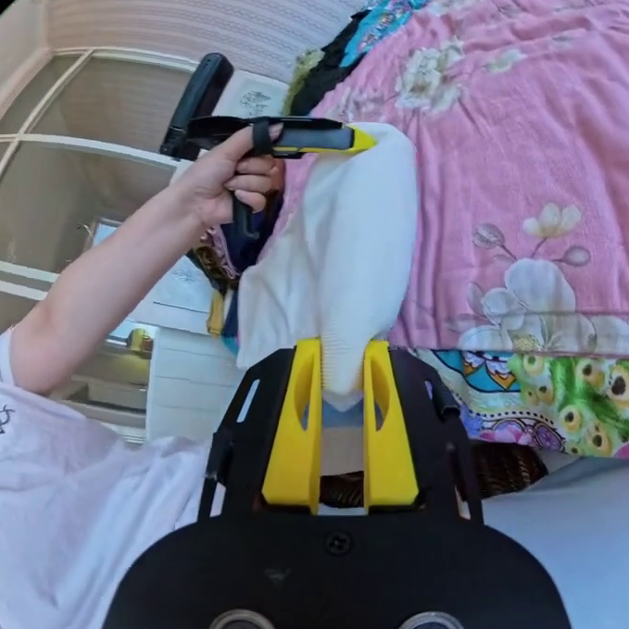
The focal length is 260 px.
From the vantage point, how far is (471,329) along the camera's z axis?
7.71 inches

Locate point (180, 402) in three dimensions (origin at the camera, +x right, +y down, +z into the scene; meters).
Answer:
(-0.921, 0.570, 1.557)

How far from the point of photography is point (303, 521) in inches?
1.75

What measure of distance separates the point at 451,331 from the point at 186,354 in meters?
1.722

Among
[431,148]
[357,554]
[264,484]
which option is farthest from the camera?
[431,148]

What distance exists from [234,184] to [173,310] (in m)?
1.449

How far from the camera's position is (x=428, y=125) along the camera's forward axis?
0.894 ft

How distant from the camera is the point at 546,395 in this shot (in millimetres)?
142

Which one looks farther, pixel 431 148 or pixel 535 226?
pixel 431 148

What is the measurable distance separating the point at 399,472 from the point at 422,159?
0.343 meters

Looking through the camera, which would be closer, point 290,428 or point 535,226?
point 290,428

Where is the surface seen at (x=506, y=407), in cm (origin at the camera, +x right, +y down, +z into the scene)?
(16.7, 7.8, 17.6)

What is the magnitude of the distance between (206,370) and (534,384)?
71.00 inches

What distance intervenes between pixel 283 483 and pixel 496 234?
230 millimetres

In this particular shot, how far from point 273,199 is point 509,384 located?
83.0 cm

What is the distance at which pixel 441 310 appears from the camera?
0.226 metres

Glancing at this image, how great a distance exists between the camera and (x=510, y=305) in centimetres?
16.4

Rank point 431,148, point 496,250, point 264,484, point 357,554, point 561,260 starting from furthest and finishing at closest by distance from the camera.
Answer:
1. point 431,148
2. point 496,250
3. point 561,260
4. point 264,484
5. point 357,554

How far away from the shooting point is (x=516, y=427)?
176mm

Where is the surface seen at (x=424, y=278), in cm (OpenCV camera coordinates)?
(11.1, -3.8, 24.7)

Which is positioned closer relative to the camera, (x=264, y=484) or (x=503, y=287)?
(x=264, y=484)

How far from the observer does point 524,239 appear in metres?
0.154

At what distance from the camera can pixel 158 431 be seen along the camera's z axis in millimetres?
1444
